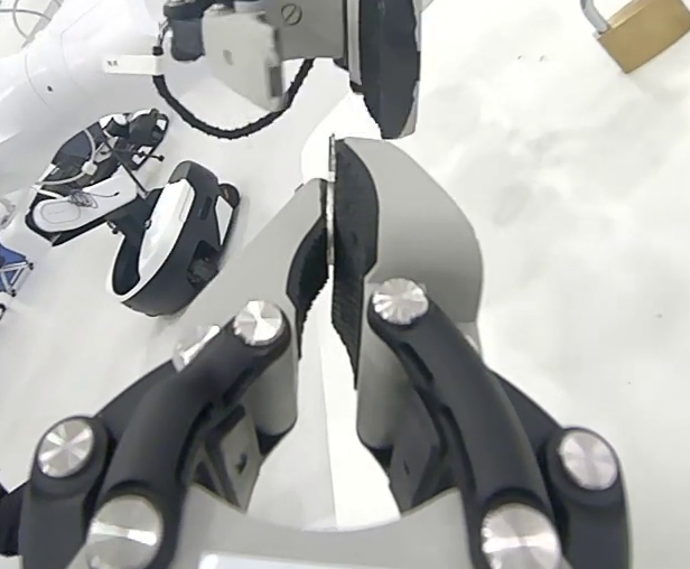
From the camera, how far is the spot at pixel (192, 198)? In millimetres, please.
2174 mm
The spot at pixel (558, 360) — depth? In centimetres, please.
25.9 cm
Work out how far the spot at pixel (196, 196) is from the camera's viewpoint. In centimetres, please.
219.4 cm
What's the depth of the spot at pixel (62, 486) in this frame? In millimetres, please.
69 mm
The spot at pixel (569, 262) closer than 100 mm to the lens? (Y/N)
N
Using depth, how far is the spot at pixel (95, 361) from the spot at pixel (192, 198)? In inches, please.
46.1 in
